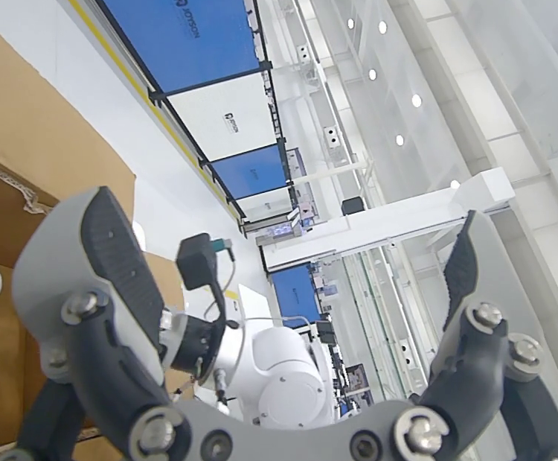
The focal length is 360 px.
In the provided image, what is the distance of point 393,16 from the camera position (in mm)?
6127

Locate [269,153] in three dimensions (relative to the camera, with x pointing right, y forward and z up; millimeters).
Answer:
(-110, 4509, 985)

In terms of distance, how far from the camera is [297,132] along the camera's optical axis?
7.23 metres

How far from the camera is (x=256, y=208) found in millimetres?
5988

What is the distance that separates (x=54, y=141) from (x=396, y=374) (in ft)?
25.19

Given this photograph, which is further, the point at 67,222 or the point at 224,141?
the point at 224,141

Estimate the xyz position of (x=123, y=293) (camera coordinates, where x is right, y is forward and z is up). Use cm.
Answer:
(-3.9, 9.3, -1.6)

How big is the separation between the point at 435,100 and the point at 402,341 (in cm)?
461.7

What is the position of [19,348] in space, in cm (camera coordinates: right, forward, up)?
(-35.2, 49.4, -15.9)

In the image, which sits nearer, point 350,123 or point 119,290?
point 119,290

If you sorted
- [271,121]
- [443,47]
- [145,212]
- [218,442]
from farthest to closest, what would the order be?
[443,47], [271,121], [145,212], [218,442]

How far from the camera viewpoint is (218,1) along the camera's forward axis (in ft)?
8.01

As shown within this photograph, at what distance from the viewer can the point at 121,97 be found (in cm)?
254.5

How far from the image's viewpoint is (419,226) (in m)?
5.97

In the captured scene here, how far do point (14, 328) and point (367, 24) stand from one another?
816.6 cm

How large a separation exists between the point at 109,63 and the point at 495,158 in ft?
16.59

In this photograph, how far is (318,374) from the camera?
1.315ft

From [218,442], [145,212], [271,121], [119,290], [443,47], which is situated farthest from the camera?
[443,47]

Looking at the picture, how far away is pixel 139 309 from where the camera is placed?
98mm

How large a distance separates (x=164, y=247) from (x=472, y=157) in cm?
504.2

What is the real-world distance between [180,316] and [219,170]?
435.0 cm

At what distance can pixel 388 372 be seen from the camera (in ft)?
23.24

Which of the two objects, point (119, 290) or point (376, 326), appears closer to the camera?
point (119, 290)
